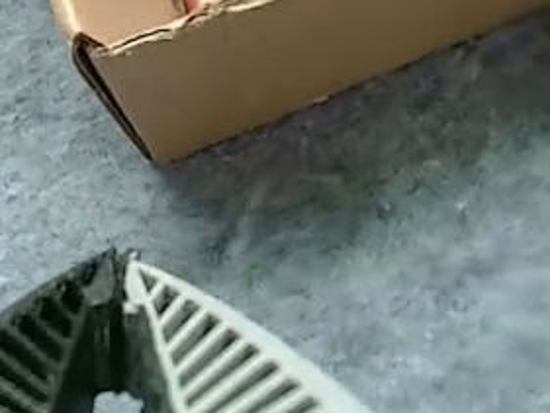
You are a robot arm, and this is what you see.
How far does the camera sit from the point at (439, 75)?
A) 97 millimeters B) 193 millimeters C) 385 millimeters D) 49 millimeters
B) 193 millimeters
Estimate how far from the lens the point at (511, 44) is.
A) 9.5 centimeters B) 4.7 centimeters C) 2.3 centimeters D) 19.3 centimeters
D) 19.3 centimeters
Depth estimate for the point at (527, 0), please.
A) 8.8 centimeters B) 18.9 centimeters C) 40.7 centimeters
B) 18.9 centimeters
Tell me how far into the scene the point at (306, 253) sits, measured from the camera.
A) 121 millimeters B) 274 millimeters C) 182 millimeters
C) 182 millimeters
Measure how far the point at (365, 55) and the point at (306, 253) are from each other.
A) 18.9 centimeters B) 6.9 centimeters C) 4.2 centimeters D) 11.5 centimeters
C) 4.2 centimeters
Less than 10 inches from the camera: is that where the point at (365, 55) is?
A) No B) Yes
B) Yes
